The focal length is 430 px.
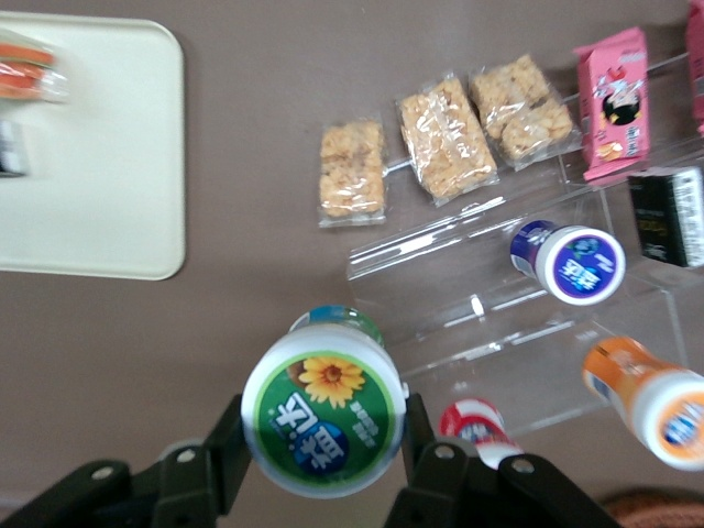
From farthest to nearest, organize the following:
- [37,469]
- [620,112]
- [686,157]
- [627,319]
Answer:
[37,469] → [627,319] → [686,157] → [620,112]

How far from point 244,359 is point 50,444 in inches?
10.80

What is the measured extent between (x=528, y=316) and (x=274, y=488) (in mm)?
371

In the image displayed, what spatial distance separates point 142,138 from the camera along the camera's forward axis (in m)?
0.452

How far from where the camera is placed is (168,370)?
0.498 metres

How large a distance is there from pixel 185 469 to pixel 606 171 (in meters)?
0.424

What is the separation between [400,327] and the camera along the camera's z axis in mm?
481

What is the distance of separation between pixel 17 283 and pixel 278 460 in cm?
50.7

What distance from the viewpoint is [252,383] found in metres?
0.136

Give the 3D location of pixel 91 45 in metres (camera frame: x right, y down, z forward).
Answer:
(-0.275, -0.228, 0.436)

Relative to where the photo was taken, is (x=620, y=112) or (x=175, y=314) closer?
(x=620, y=112)

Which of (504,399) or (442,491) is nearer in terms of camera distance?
(442,491)

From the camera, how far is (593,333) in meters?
0.475

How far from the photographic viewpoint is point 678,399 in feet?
0.797

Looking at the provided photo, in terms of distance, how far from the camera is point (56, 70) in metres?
0.440

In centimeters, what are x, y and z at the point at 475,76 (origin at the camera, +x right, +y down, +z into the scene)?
(11.8, -18.7, 41.8)

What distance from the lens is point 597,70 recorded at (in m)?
0.366
